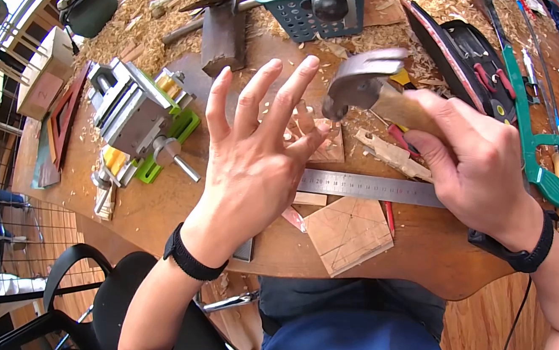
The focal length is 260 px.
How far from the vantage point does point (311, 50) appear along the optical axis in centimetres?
36.7

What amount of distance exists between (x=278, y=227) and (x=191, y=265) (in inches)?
5.13

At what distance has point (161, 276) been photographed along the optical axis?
0.238m

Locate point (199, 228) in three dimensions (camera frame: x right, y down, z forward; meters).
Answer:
(-0.074, 0.048, 0.228)

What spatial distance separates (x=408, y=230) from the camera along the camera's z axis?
0.969ft

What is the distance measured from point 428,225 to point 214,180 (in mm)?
263

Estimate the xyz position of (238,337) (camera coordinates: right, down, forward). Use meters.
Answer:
(-0.207, 0.722, 1.000)

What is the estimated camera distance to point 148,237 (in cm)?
36.0

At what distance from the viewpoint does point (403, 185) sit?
0.289 meters

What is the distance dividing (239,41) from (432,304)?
580mm

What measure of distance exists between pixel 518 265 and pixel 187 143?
1.441 ft

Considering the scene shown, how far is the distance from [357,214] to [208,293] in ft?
3.264

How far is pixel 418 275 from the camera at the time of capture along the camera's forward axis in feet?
0.918

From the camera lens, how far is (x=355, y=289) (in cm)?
41.4

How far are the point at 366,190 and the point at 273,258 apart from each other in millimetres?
145

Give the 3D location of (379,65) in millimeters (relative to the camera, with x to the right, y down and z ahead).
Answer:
(62, -71, 147)

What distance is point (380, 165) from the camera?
31.5 centimetres

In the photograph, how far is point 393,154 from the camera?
0.986 feet
